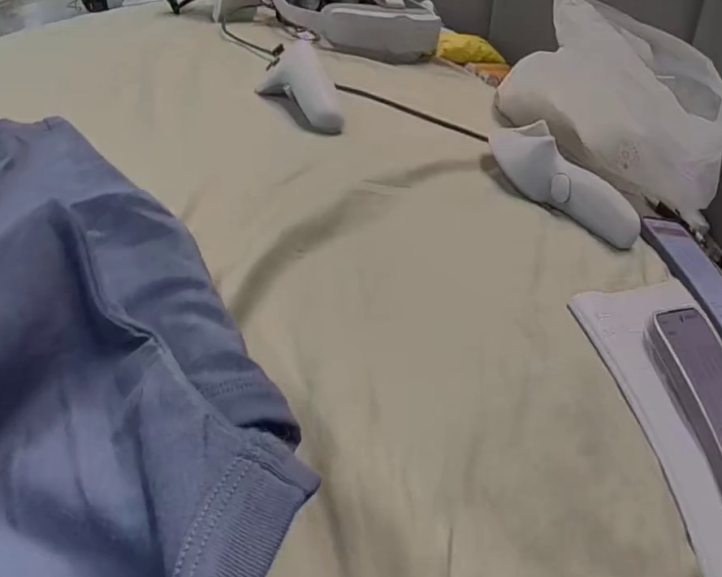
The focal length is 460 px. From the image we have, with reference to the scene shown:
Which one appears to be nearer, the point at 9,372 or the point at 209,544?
the point at 209,544

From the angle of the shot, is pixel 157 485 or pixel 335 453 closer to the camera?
pixel 157 485

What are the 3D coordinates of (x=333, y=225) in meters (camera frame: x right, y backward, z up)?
(-0.014, -0.262, 0.035)

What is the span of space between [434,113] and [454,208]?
6.88 inches

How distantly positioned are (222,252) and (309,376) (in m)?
0.09

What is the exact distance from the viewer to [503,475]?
0.17 m

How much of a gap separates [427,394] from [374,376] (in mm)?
23

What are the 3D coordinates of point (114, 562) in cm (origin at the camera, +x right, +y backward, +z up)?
(-6.5, -9.8, -7.5)

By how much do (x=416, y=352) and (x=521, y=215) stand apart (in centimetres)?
17.2

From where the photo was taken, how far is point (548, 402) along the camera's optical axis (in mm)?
204

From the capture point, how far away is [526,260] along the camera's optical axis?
0.28m

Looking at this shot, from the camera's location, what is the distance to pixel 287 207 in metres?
0.27

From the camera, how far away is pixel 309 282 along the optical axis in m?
0.22

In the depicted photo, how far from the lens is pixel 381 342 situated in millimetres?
204

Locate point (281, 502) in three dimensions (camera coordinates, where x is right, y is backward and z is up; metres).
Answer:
(-0.020, -0.114, -0.058)

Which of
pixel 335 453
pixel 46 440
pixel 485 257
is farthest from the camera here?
pixel 485 257

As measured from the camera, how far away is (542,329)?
0.24 metres

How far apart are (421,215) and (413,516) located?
18.7cm

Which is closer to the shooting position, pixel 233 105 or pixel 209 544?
pixel 209 544

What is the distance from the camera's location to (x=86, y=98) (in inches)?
14.61

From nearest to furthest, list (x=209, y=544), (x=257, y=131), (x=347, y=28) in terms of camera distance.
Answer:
(x=209, y=544) → (x=257, y=131) → (x=347, y=28)

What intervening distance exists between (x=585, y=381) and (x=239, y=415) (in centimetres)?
17.8

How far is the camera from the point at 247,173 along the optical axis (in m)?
0.29
